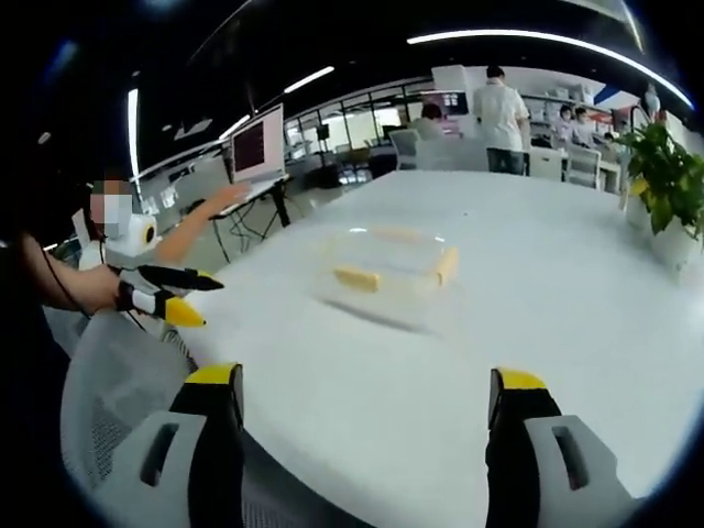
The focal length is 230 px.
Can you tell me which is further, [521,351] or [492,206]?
[492,206]

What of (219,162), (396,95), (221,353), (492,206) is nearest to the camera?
(221,353)

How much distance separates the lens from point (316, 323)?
308 mm

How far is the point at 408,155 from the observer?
2339mm

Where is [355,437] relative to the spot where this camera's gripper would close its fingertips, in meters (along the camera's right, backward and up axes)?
(-0.016, -0.041, -0.097)

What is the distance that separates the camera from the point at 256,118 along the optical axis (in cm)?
63.8

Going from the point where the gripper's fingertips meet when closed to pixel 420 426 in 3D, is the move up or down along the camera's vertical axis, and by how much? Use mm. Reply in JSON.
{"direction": "down", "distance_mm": 86}

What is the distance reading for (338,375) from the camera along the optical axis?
0.763 ft

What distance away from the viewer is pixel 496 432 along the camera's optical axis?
0.065 m

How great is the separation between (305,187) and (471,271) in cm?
516.3

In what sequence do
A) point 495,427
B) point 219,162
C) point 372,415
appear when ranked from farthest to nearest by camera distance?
1. point 219,162
2. point 372,415
3. point 495,427

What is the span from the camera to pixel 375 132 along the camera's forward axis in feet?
15.690

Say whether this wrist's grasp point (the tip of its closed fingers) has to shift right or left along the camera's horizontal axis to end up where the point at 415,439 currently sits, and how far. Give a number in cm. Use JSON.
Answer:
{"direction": "right", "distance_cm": 3.5}

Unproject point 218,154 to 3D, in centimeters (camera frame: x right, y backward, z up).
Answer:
(-358.5, -454.6, 282.6)

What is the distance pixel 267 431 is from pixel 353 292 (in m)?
0.233

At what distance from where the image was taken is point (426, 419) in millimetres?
171

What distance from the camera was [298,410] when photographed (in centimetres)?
20.0

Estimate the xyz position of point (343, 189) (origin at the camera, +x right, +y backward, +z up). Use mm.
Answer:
(-360, -4599, 1589)

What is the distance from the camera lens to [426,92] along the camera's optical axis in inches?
104.12

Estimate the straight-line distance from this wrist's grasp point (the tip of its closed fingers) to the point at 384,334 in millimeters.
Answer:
147

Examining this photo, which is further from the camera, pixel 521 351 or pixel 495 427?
pixel 521 351

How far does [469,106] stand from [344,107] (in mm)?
3215

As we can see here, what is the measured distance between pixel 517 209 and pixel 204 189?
19.227 feet

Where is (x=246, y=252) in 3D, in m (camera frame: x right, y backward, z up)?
(-0.320, -0.598, 0.041)

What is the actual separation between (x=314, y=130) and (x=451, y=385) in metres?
6.000

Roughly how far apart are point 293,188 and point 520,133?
452.0 cm

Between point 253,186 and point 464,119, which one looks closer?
point 253,186
